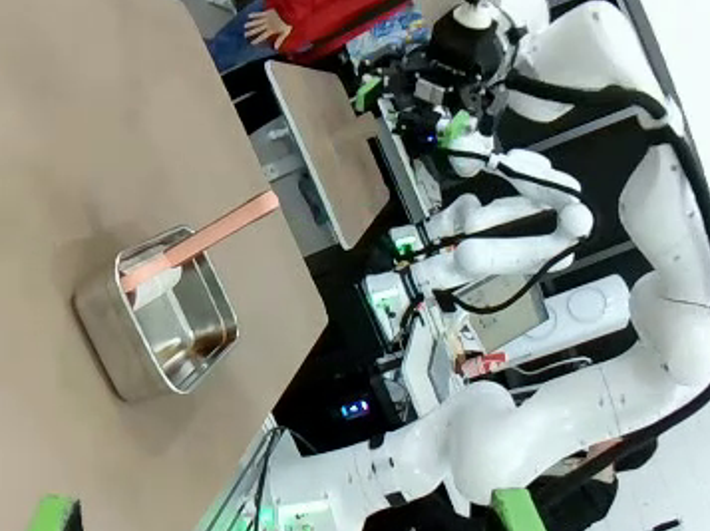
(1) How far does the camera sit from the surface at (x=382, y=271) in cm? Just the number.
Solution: 234.8
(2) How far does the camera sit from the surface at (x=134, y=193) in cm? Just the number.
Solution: 72.6
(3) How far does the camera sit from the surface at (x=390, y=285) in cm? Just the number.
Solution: 227.0
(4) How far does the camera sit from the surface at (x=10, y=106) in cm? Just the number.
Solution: 56.5
